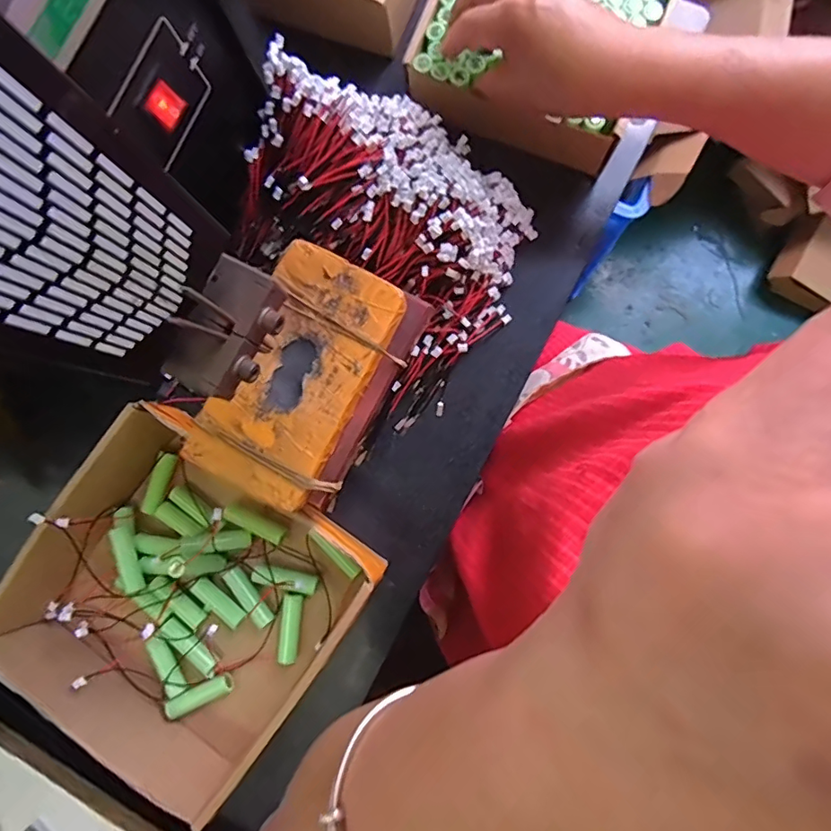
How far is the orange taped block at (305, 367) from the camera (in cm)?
31.4
